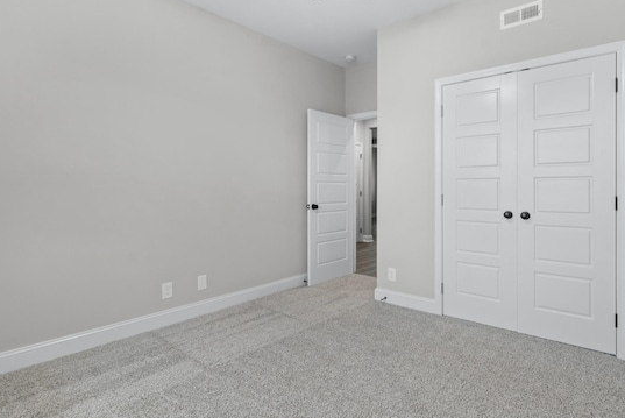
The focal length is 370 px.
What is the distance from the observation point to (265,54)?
400 cm

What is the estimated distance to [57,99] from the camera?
2680 mm

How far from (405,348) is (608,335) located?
140cm

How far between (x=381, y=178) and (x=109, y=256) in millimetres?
2471

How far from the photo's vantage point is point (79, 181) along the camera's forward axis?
278 centimetres

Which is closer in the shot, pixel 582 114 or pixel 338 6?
pixel 582 114

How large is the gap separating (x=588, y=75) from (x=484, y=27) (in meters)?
0.92

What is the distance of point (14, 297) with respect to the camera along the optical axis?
2.54 m

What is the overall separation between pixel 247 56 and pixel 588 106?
3.04 metres

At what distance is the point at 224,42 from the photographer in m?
3.63

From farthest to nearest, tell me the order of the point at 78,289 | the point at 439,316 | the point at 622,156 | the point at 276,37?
1. the point at 276,37
2. the point at 439,316
3. the point at 78,289
4. the point at 622,156

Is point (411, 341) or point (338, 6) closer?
point (411, 341)

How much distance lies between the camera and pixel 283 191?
168 inches

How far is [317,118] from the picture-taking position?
4.45 m

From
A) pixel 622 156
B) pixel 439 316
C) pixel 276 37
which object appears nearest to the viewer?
pixel 622 156

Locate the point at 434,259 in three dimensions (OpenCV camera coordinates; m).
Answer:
(1.14, 0.46, 3.38)

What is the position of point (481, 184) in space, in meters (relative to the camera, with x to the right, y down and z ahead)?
(1.43, -0.21, 3.06)

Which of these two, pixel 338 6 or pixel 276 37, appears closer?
pixel 338 6

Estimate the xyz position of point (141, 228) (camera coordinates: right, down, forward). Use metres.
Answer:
(-1.38, 0.16, 3.12)

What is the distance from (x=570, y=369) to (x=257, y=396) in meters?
1.96

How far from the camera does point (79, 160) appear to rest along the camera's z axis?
9.13ft

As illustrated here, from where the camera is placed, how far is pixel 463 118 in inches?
123

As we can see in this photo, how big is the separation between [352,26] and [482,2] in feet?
4.00
